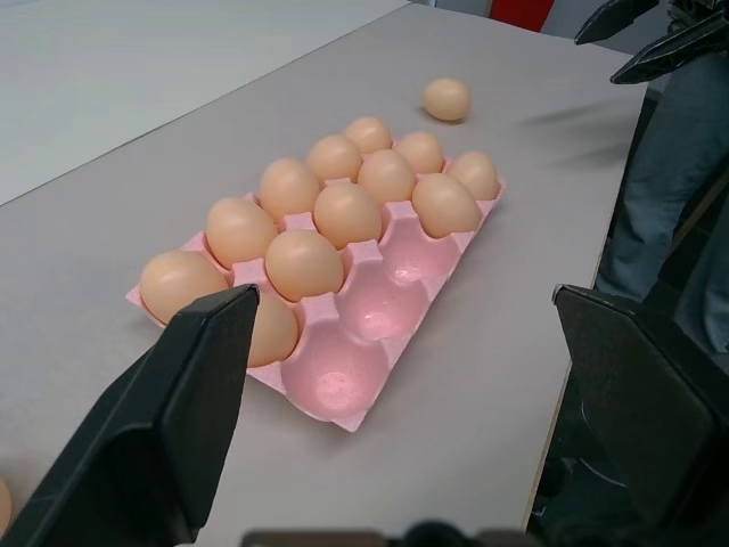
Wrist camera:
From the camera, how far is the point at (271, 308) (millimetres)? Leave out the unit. 209
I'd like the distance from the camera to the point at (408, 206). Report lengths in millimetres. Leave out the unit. 273
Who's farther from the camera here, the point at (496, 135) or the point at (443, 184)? point at (496, 135)
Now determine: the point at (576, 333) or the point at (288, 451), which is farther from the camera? point at (288, 451)
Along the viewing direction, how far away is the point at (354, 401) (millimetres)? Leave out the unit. 200
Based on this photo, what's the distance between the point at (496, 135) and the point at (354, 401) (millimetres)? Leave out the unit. 307
